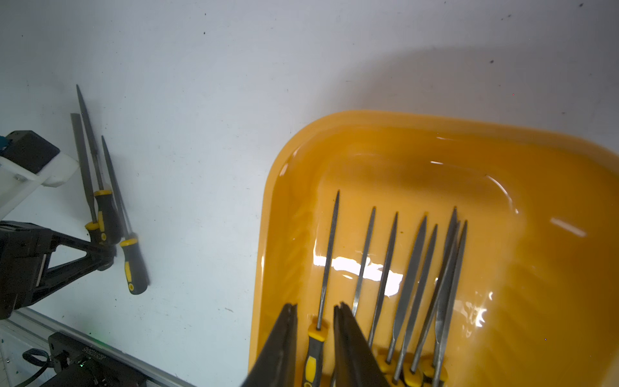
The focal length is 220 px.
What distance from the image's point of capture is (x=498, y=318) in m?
0.150

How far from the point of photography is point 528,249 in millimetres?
136

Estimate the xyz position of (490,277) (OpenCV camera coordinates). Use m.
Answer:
(0.127, 0.055, 0.152)

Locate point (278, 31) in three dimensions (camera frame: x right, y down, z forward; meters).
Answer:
(-0.024, -0.117, 0.169)

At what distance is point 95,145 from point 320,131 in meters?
0.289

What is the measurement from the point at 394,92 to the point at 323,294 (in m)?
0.159

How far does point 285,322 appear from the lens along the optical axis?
0.268 ft

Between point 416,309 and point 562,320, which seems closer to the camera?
point 562,320

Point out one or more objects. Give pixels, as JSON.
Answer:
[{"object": "yellow storage box", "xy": [368, 120]}]

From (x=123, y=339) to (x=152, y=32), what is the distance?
356 mm

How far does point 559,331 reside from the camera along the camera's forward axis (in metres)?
0.111

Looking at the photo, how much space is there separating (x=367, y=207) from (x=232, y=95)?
0.145 metres

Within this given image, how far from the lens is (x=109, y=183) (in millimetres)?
252

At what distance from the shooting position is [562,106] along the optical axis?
0.129 metres

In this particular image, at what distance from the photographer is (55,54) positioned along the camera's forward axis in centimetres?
24.4

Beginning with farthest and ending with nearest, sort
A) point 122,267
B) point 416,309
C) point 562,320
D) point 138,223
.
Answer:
point 122,267 > point 138,223 > point 416,309 > point 562,320

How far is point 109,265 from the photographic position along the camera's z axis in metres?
0.269

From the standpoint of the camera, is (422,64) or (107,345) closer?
(422,64)
